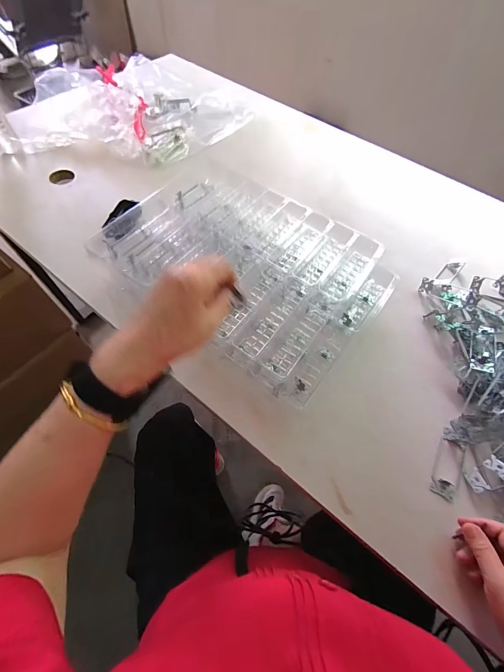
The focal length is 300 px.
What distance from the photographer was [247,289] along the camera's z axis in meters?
0.517

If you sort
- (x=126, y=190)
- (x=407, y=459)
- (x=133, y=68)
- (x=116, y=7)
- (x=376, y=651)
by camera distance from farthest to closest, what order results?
(x=116, y=7) → (x=133, y=68) → (x=126, y=190) → (x=407, y=459) → (x=376, y=651)

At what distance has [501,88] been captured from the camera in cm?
121.1

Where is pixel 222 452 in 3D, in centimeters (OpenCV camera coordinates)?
(-10.8, 43.3, 110.2)

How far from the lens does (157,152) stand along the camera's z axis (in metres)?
0.785

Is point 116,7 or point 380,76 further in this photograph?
point 116,7

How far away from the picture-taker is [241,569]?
0.410 meters

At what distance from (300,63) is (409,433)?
1.941 m

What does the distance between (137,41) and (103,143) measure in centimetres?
194.5

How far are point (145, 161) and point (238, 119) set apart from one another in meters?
0.338

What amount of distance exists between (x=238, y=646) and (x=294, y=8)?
2169 mm

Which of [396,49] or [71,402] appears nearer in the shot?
[71,402]

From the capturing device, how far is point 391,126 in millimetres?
1566

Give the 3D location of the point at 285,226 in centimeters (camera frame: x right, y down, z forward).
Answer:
(6.7, -21.8, 58.9)

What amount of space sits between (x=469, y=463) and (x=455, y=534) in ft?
0.357

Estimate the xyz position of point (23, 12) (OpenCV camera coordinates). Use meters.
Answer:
(-1.292, -1.833, 1.679)

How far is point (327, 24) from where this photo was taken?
4.551 feet

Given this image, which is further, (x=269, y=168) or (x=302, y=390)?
(x=269, y=168)

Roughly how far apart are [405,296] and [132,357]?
0.529 m

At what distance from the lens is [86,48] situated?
6.288 ft

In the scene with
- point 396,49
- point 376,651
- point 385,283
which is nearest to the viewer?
point 376,651

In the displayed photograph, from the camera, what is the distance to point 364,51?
1.401 meters

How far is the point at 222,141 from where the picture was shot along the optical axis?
2.696 ft
